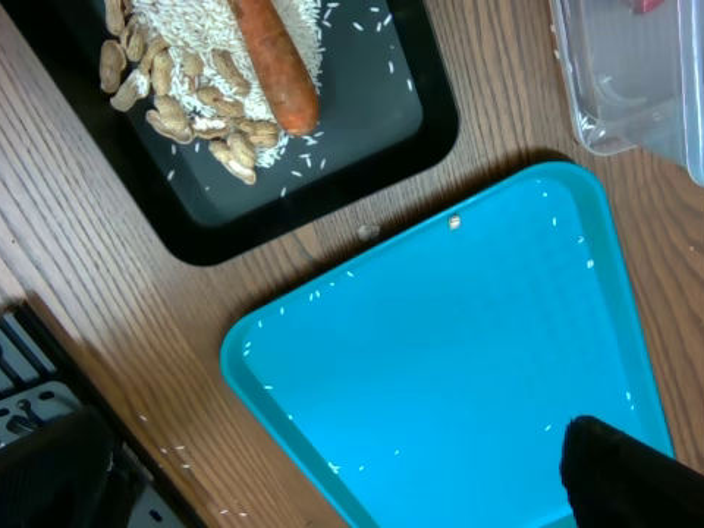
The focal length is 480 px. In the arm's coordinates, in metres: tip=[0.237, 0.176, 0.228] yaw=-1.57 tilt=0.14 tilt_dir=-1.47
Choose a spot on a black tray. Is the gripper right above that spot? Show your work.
Black tray: at (389, 123)
Spot straight below the gripper: (287, 163)
Error right in the image ~ 0.065 m
Error up in the image ~ 0.025 m
Image right, in the arm's axes = (cos(yaw), sin(yaw)) = (cos(-1.57), sin(-1.57)) = (0.001, -1.000)
Image up, in the arm's axes = (-sin(yaw), cos(yaw)) = (1.000, 0.001)
Move = error right * image right + error up * image up = 0.065 * (0.001, -1.000) + 0.025 * (1.000, 0.001) = (0.025, -0.065) m
New position = tip + move = (0.237, 0.176) + (0.025, -0.065) = (0.262, 0.111) m
Length of the move = sqrt(0.025**2 + (-0.065)**2) = 0.070 m
Lined up (within 0.02 m)? 0.070 >= 0.02, so no
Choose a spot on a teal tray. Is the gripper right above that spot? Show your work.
Teal tray: at (415, 371)
Spot straight below the gripper: (287, 163)
Error right in the image ~ 0.099 m
Error up in the image ~ -0.173 m
Image right, in the arm's axes = (cos(yaw), sin(yaw)) = (cos(-1.57), sin(-1.57)) = (0.001, -1.000)
Image up, in the arm's axes = (-sin(yaw), cos(yaw)) = (1.000, 0.001)
Move = error right * image right + error up * image up = 0.099 * (0.001, -1.000) + (-0.173) * (1.000, 0.001) = (-0.173, -0.099) m
New position = tip + move = (0.237, 0.176) + (-0.173, -0.099) = (0.064, 0.077) m
Length of the move = sqrt((-0.173)**2 + (-0.099)**2) = 0.199 m
Lined up (within 0.02 m)? 0.199 >= 0.02, so no
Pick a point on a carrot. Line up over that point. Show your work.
Carrot: at (288, 88)
Spot straight below the gripper: (287, 163)
Error right in the image ~ 0.001 m
Error up in the image ~ 0.048 m
Image right, in the arm's axes = (cos(yaw), sin(yaw)) = (cos(-1.57), sin(-1.57)) = (0.001, -1.000)
Image up, in the arm's axes = (-sin(yaw), cos(yaw)) = (1.000, 0.001)
Move = error right * image right + error up * image up = 0.001 * (0.001, -1.000) + 0.048 * (1.000, 0.001) = (0.048, -0.001) m
New position = tip + move = (0.237, 0.176) + (0.048, -0.001) = (0.285, 0.175) m
Length of the move = sqrt(0.048**2 + (-0.001)**2) = 0.048 m
Lined up already (within 0.02 m)? 0.048 >= 0.02, so no
